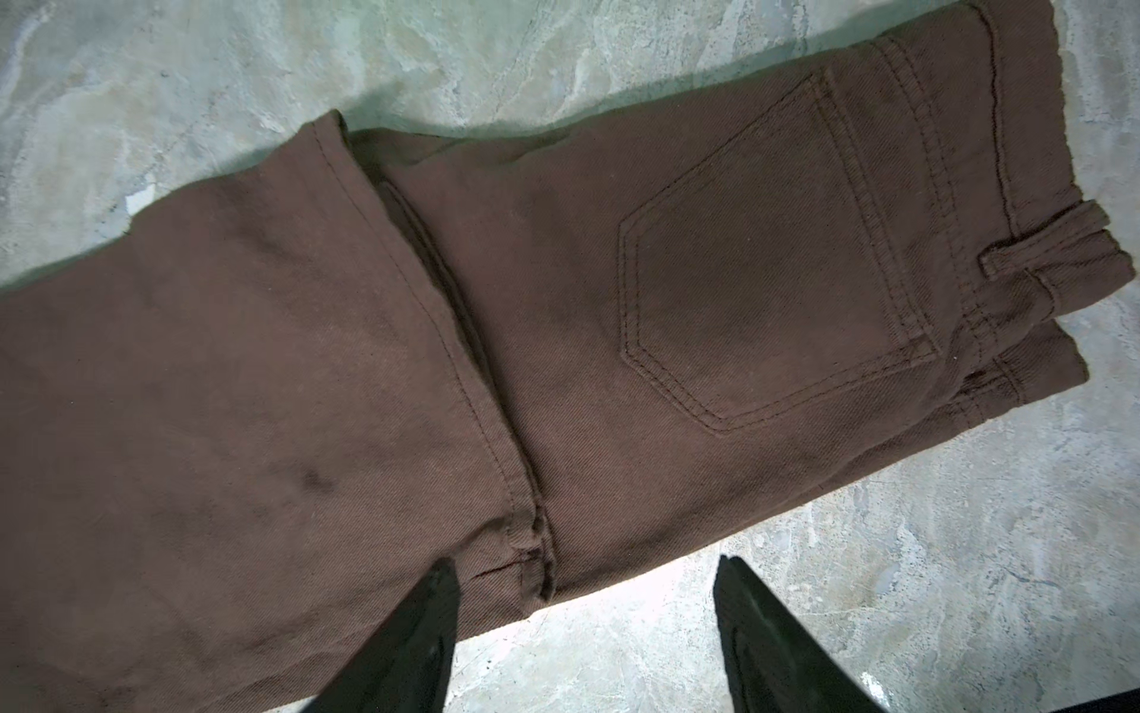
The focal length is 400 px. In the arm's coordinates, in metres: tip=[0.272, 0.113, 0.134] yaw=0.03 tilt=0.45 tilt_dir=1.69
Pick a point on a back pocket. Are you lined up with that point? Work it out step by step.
Back pocket: pixel (770, 265)
Going straight down, the gripper lands at: (591, 454)
Gap right in the picture ~ 0.081 m
Gap up in the picture ~ 0.085 m
Picture right, in the arm's axes = (cos(yaw), sin(yaw)) = (cos(0.03), sin(0.03)) = (1.000, 0.030)
Picture up, in the arm's axes = (-sin(yaw), cos(yaw)) = (-0.030, 1.000)
Move = gap right * picture right + gap up * picture up = 0.081 * (1.000, 0.030) + 0.085 * (-0.030, 1.000) = (0.078, 0.087) m
Goal = tip + move = (0.272, 0.113) + (0.078, 0.087) = (0.350, 0.200) m
Length of the move = sqrt(0.078**2 + 0.087**2) = 0.117 m
Lined up (within 0.02 m)? 0.117 >= 0.02, so no
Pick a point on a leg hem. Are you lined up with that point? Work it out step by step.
Leg hem: pixel (432, 321)
Going straight down, the gripper lands at: (591, 454)
Gap right in the picture ~ -0.077 m
Gap up in the picture ~ 0.062 m
Picture right, in the arm's axes = (cos(yaw), sin(yaw)) = (cos(0.03), sin(0.03)) = (1.000, 0.030)
Picture up, in the arm's axes = (-sin(yaw), cos(yaw)) = (-0.030, 1.000)
Move = gap right * picture right + gap up * picture up = -0.077 * (1.000, 0.030) + 0.062 * (-0.030, 1.000) = (-0.079, 0.060) m
Goal = tip + move = (0.272, 0.113) + (-0.079, 0.060) = (0.193, 0.173) m
Length of the move = sqrt((-0.079)**2 + 0.060**2) = 0.099 m
Lined up (within 0.02 m)? 0.099 >= 0.02, so no
